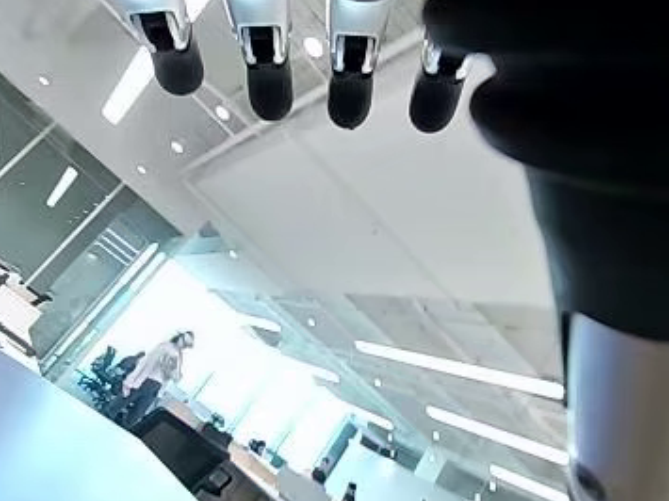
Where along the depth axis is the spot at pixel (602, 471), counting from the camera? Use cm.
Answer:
9.1
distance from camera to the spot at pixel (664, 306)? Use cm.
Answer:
7.5
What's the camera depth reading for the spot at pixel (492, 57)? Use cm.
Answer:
6.9
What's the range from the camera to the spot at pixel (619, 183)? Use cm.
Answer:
6.8
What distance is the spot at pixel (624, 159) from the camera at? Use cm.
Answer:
6.6
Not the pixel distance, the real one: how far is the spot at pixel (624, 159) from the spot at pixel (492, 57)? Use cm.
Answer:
1.8
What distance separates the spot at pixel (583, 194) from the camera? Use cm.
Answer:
7.0
